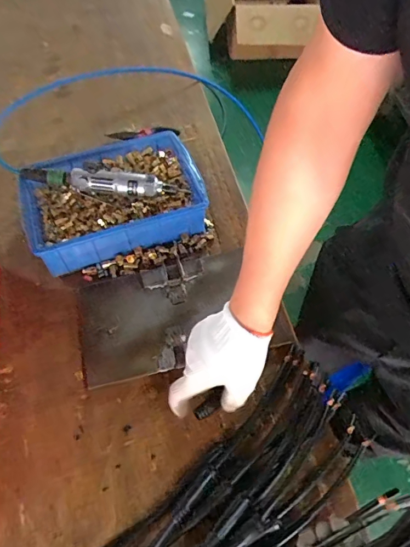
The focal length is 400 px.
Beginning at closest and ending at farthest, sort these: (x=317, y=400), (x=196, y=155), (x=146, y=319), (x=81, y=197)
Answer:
(x=317, y=400), (x=146, y=319), (x=81, y=197), (x=196, y=155)

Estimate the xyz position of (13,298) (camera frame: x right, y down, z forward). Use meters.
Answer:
(-0.311, 0.041, 0.644)

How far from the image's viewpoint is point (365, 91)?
0.35m

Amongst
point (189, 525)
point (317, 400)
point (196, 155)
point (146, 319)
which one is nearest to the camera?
point (189, 525)

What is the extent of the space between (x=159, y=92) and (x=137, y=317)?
588 millimetres

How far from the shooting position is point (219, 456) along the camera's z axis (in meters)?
0.50

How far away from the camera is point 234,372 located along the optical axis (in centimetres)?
47.3

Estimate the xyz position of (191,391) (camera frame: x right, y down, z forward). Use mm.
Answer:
(-17, 140, 479)

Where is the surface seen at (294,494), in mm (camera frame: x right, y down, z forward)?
(107, 267, 487)

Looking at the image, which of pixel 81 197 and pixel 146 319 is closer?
pixel 146 319

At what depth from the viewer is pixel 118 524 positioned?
1.571 ft

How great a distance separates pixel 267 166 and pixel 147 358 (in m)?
0.33

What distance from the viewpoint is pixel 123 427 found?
1.770ft

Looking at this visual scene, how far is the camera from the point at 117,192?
681mm

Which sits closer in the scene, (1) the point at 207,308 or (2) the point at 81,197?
(1) the point at 207,308

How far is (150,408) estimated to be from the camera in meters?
0.55

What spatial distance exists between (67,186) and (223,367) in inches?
16.82

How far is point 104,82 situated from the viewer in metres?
0.84

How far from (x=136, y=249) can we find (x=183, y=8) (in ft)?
7.80

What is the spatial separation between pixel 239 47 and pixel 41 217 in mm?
1741

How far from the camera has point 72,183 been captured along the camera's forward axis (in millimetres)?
681

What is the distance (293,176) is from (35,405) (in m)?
0.46

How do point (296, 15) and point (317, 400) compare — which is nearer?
point (317, 400)
